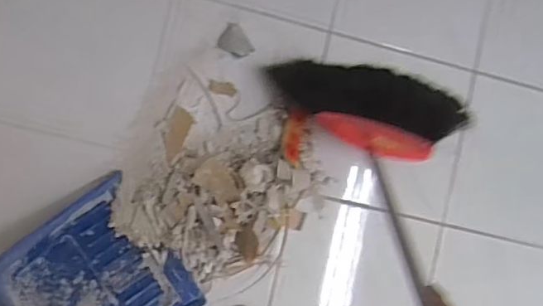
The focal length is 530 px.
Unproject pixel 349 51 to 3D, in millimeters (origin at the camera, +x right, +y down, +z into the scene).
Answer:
(148, -197, 1062)

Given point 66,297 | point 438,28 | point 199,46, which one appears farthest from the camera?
point 438,28

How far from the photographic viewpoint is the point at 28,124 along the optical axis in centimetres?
89.3

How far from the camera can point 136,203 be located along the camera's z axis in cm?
90.4

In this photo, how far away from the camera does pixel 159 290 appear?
906 mm

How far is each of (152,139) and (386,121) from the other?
0.420 metres

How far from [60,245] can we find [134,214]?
138 millimetres

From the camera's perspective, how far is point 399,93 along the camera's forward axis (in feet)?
3.205

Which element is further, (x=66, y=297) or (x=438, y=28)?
(x=438, y=28)

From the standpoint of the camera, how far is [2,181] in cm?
87.9

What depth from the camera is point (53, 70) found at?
91.3cm

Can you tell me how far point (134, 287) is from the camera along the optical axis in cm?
89.9

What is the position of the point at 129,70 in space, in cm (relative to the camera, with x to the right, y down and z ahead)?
(-26.0, -15.1, 94.1)

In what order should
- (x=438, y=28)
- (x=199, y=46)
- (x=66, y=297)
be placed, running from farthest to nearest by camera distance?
(x=438, y=28), (x=199, y=46), (x=66, y=297)

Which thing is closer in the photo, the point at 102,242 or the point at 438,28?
the point at 102,242

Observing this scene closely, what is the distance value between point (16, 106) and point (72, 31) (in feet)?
0.553

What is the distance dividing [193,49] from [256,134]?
0.640ft

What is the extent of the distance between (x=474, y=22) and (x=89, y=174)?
32.53 inches

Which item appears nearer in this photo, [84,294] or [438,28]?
[84,294]

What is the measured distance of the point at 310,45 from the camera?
3.359ft

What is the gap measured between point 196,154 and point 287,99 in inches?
7.72

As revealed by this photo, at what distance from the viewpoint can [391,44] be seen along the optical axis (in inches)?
44.27

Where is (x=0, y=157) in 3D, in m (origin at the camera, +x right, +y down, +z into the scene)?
(-0.477, 0.009, 0.878)
